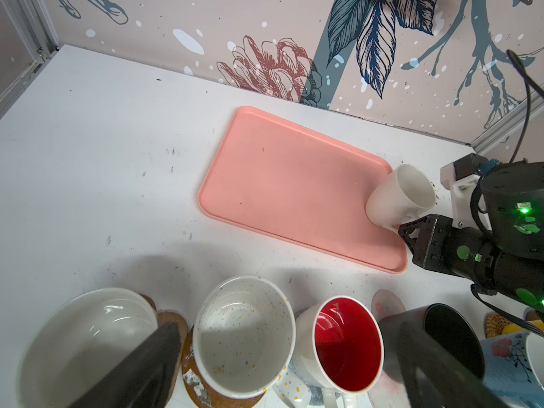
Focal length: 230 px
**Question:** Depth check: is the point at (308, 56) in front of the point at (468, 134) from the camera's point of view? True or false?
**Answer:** True.

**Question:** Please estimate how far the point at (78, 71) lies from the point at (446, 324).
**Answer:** 71.4 cm.

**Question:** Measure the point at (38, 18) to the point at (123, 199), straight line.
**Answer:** 40.4 cm.

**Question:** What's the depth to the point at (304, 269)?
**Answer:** 36.0 cm.

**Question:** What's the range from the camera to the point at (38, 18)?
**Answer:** 45.3 cm.

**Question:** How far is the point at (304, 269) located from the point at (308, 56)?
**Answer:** 45.8 cm.

